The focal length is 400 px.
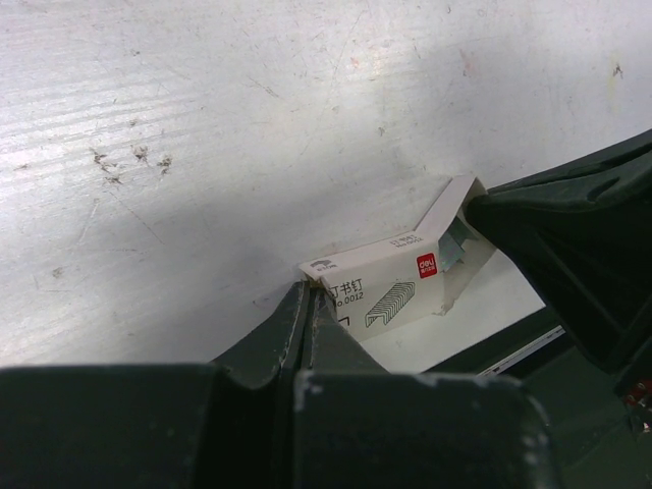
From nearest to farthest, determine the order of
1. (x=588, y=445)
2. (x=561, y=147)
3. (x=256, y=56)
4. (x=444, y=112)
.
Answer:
1. (x=256, y=56)
2. (x=444, y=112)
3. (x=561, y=147)
4. (x=588, y=445)

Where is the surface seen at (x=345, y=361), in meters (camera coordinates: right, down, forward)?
(0.004, 0.022, 0.080)

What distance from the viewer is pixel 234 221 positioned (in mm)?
139

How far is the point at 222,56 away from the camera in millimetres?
132

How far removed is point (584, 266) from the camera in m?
0.126

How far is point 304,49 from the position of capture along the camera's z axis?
5.59 inches

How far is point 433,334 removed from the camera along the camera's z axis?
180 mm

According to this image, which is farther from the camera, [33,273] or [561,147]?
[561,147]

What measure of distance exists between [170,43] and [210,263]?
7.2 centimetres

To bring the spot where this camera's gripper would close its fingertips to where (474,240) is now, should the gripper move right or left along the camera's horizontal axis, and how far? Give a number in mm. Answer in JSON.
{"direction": "right", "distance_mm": 70}

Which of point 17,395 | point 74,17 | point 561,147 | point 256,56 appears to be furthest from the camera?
point 561,147

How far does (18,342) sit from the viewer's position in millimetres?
119

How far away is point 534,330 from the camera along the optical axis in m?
0.211

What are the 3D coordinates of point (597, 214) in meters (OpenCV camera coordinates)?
(0.075, -0.009, 0.108)

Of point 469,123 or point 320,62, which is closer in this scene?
point 320,62

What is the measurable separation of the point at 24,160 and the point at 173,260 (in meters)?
0.050

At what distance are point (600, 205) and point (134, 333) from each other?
0.460ft

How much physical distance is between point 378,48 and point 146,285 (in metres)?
0.121

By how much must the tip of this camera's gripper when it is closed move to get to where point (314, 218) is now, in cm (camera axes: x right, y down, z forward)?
(0.1, -2.9, 0.2)

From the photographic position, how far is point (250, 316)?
0.478 feet

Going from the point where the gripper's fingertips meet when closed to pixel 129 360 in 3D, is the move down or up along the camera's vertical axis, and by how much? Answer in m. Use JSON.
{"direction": "down", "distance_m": 0.020}

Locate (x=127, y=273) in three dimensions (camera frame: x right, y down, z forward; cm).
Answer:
(-6.3, 0.8, 12.8)

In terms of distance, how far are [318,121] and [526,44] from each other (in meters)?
0.111

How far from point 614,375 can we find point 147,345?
151 millimetres

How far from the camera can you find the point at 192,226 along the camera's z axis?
0.440 feet

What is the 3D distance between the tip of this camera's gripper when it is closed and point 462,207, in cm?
7.2

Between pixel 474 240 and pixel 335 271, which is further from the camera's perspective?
pixel 474 240
